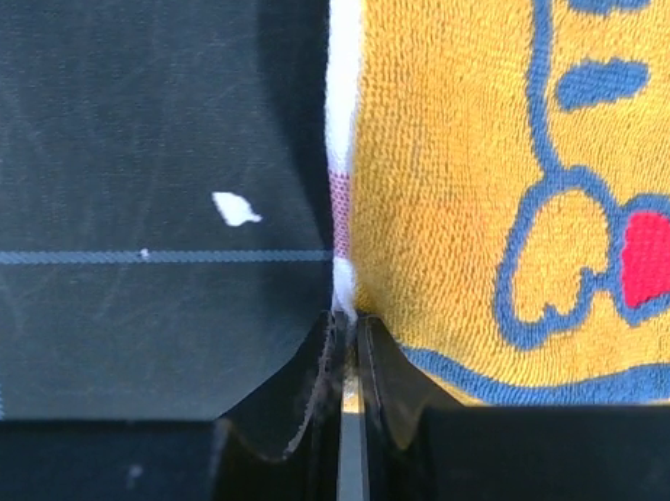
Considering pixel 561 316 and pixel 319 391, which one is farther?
pixel 561 316

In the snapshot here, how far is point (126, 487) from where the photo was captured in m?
0.032

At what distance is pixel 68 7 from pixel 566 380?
154 millimetres

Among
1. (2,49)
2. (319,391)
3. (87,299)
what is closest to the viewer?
(319,391)

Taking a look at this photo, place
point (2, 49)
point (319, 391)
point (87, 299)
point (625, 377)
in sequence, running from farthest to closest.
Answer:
point (625, 377) → point (87, 299) → point (2, 49) → point (319, 391)

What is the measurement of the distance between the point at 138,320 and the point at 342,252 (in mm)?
53

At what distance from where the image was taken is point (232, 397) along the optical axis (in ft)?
0.505

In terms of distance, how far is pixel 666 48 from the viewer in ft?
0.446

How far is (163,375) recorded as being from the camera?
0.148 meters

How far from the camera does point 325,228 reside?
14.2cm

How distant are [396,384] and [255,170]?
63mm

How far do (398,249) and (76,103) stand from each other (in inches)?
3.09

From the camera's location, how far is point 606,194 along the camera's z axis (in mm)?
146

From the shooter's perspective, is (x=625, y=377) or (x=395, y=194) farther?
(x=625, y=377)

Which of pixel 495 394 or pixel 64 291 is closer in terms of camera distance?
pixel 64 291

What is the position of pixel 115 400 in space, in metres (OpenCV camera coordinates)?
(-0.056, 0.039, 0.148)

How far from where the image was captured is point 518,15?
12.9 centimetres

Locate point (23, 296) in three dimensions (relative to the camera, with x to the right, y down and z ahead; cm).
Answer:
(-7.2, 1.1, 13.5)

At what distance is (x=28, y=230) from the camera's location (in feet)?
0.426

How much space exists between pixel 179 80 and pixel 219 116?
0.44 inches

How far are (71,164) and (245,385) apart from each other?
0.229 ft

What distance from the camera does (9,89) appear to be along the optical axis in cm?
12.0

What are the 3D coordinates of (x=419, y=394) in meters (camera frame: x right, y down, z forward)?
(0.014, 0.023, 0.091)
